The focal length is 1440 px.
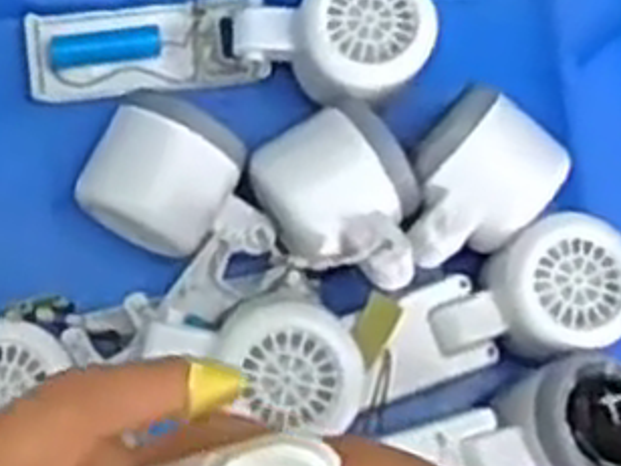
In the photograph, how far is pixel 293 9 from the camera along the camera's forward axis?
2.012 ft

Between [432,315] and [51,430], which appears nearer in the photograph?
[51,430]

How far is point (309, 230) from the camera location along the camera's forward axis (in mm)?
594

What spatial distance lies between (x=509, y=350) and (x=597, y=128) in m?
0.104

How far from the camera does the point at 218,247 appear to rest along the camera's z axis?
591mm

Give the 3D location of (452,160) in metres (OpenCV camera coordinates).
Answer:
(0.058, -0.030, 0.601)

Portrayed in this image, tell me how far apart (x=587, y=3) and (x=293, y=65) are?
0.427 ft

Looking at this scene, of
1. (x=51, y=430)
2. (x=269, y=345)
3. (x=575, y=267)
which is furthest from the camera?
(x=575, y=267)

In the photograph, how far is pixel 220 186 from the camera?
0.597 meters

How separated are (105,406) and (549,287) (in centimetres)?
31.3

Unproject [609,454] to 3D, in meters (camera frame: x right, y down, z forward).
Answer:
(0.116, 0.086, 0.578)

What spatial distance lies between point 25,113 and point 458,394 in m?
0.223

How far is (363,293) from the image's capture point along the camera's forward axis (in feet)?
1.989

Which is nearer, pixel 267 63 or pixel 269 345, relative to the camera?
pixel 269 345

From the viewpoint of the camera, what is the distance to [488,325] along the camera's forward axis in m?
0.612

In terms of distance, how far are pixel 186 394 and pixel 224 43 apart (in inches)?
12.56

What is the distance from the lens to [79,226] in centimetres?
62.4

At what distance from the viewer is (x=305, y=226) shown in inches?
23.40

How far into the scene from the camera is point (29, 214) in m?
0.624

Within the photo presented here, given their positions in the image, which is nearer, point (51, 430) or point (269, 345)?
point (51, 430)

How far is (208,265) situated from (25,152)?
103 mm

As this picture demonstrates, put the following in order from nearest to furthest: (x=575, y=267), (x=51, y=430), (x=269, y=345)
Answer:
(x=51, y=430), (x=269, y=345), (x=575, y=267)

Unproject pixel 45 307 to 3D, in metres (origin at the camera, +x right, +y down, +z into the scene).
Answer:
(-0.110, 0.031, 0.595)
